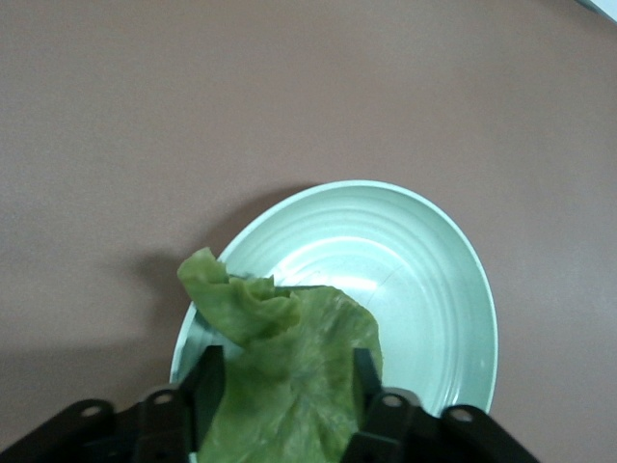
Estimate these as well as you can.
Let me know the depth of the plate near (424, 280).

227 mm.

Which direction and how far sideways to align the fingertips with the plate near (424, 280)?

Right 79 mm.

you need to point at the plate near (424, 280) - up or down in your camera picture?

Up.

fingers -> the leaf near (289, 357): lateral, vertical, depth?

Right 1 mm, then up 8 mm, then forward 3 mm.

